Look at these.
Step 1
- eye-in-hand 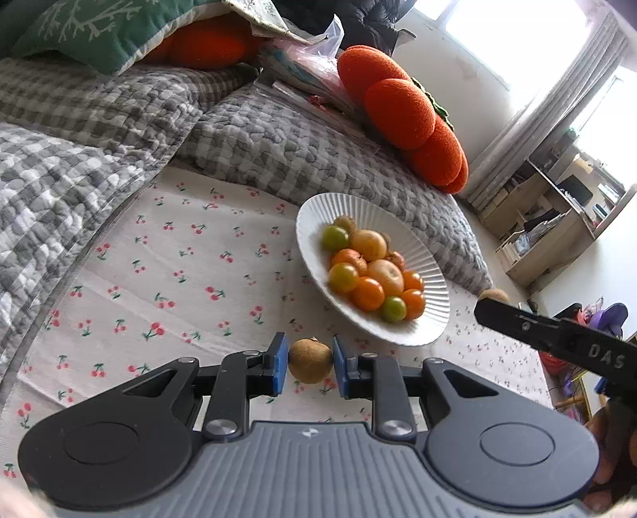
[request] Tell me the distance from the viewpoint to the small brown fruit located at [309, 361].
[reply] 5 inches
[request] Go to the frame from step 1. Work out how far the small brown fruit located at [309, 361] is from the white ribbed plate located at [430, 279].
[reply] 11 inches
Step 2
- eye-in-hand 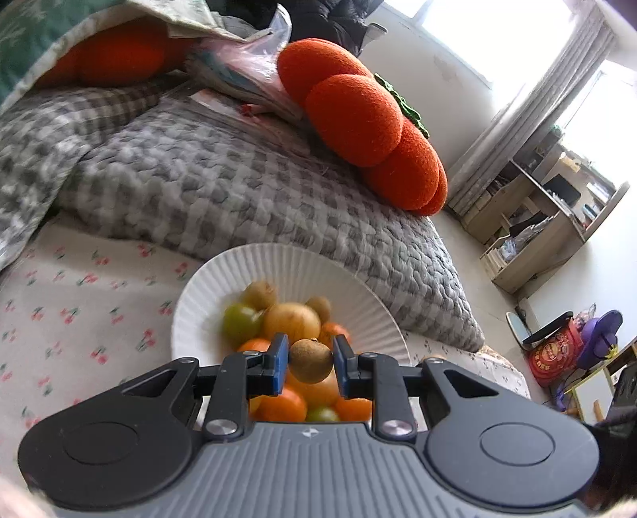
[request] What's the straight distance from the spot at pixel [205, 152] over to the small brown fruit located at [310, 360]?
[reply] 10 inches
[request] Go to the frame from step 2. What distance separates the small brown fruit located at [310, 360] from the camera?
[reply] 5 inches
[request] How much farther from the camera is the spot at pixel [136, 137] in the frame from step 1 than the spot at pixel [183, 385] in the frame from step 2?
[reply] 7 inches
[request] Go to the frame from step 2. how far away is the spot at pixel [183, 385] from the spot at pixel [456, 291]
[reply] 16 inches
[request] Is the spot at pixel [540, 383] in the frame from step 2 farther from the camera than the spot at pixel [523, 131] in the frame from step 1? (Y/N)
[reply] N
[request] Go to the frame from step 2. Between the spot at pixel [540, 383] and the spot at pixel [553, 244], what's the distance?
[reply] 36 inches
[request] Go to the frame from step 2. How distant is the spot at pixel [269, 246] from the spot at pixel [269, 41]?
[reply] 16 inches
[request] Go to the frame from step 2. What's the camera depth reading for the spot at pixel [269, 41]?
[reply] 16 inches
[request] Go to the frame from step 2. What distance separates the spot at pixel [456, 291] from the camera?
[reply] 15 inches
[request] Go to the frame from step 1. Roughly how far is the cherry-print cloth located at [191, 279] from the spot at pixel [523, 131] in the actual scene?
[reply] 97 inches
